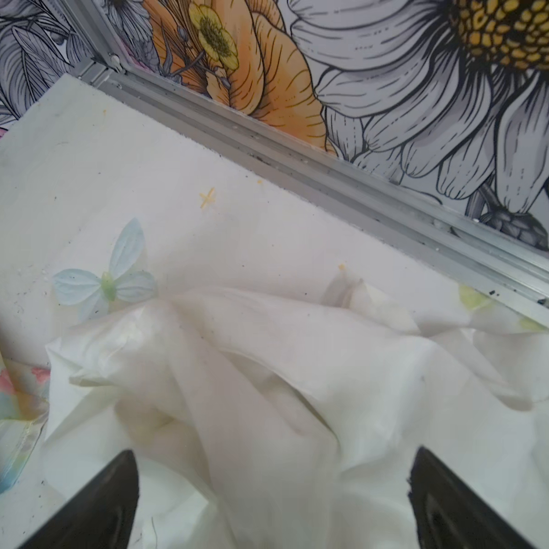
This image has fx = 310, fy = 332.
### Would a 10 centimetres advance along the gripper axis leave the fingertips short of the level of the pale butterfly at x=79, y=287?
yep

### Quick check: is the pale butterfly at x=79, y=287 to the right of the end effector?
nope

